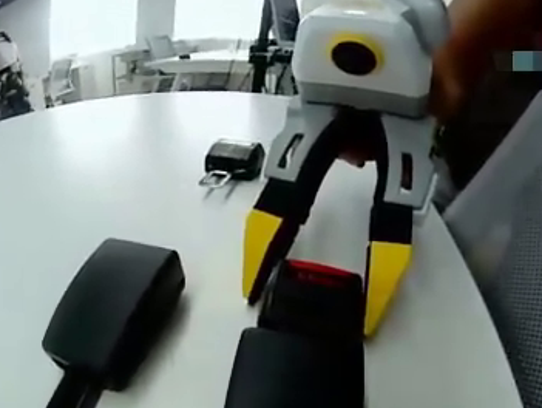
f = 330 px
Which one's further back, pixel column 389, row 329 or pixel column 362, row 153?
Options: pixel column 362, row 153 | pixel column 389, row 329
pixel column 362, row 153
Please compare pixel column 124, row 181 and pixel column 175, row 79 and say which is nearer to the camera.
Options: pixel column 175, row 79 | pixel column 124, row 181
pixel column 124, row 181
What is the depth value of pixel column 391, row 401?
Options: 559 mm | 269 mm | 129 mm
129 mm
